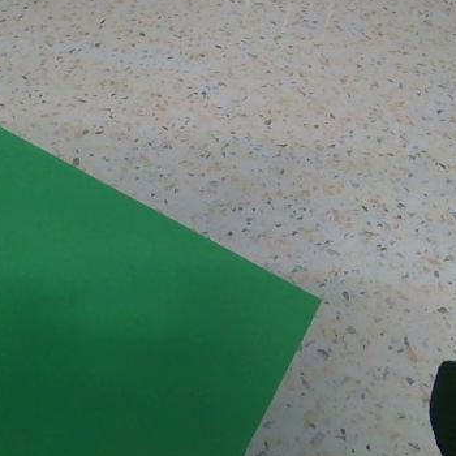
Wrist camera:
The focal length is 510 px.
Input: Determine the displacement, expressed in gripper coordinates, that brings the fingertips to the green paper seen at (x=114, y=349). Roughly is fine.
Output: left: 1 in, down: 2 in, forward: 3 in
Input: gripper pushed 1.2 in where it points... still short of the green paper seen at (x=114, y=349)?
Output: yes
